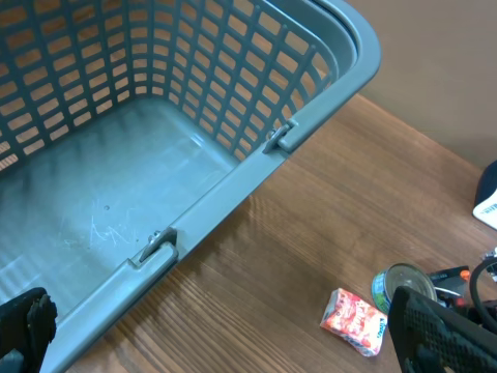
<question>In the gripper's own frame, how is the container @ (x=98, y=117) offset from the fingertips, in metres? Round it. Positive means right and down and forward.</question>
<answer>(-0.17, 0.05, 0.40)</answer>
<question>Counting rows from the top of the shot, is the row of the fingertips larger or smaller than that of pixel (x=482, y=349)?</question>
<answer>Smaller</answer>
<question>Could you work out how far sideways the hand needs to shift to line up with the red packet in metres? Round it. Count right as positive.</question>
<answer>0.16</answer>
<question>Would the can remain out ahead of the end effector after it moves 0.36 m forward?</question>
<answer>No</answer>
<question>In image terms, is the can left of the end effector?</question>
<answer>No</answer>
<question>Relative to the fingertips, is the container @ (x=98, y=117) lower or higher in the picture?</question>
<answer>Higher</answer>
